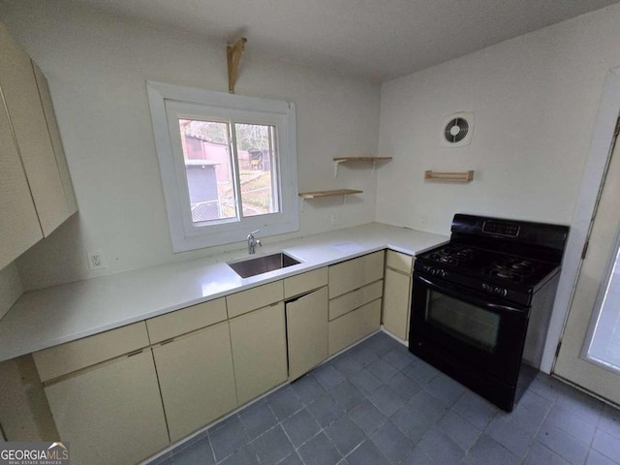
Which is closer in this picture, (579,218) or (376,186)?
(579,218)

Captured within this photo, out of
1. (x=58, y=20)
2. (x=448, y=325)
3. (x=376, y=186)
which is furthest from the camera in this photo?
(x=376, y=186)

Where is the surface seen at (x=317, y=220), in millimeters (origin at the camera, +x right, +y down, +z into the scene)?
(72, -121, 2531)

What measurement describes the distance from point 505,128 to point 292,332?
7.11 feet

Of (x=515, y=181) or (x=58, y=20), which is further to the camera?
(x=515, y=181)

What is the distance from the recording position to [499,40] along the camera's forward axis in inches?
70.4

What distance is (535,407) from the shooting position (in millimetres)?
1660

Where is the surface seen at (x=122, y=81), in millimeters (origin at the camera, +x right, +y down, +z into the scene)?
(-1099, -883, 1488)

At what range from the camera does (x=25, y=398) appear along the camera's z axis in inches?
41.3

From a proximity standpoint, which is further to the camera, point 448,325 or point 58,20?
point 448,325

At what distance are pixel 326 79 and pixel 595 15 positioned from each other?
1717 millimetres

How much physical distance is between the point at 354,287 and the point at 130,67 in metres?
2.08

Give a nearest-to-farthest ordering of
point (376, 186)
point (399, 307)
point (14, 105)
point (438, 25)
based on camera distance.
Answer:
point (14, 105) → point (438, 25) → point (399, 307) → point (376, 186)

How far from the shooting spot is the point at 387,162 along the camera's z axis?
2.77 metres

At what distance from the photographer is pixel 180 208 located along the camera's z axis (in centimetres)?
178

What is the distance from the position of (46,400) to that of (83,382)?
0.42 feet

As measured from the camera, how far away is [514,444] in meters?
1.44

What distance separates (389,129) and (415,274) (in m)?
1.59

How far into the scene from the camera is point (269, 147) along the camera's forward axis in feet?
7.02

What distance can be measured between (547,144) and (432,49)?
1.06m

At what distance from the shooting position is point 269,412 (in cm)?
167

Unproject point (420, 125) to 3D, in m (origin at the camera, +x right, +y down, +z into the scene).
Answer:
(1.05, -1.02, 2.41)

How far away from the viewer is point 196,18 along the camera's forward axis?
146cm
